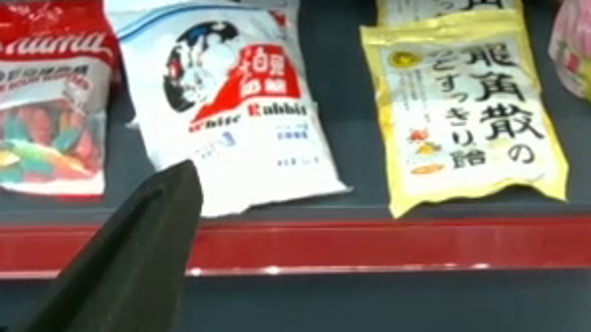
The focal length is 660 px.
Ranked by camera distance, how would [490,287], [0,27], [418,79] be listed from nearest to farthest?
[418,79]
[0,27]
[490,287]

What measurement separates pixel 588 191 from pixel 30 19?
0.451 m

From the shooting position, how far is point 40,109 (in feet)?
1.675

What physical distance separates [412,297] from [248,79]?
45.3cm

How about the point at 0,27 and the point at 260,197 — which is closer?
the point at 260,197

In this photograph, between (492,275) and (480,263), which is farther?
(492,275)

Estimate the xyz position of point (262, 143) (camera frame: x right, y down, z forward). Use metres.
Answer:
(-0.019, -0.014, 0.447)

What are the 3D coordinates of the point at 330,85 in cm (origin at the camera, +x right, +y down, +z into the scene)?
(3.1, -6.4, 53.3)

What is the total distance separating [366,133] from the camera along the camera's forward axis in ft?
1.620

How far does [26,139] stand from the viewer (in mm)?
499

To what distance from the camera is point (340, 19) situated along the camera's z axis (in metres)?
0.586

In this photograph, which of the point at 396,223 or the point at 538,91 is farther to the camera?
the point at 538,91

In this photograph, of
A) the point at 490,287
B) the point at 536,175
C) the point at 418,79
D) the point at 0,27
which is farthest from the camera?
the point at 490,287

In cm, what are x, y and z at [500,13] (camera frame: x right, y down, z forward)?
(17.3, -12.9, 54.0)

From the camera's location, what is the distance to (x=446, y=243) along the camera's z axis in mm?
439

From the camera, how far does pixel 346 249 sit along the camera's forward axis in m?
0.447

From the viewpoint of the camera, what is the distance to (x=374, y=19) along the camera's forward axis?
1.902 ft

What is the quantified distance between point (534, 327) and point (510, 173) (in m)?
0.413

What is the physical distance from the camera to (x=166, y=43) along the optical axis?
0.488 m

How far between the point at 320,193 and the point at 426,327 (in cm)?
41.1

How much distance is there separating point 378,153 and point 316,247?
8.5 cm

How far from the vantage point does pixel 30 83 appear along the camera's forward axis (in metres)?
0.524

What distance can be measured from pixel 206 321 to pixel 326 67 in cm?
42.7
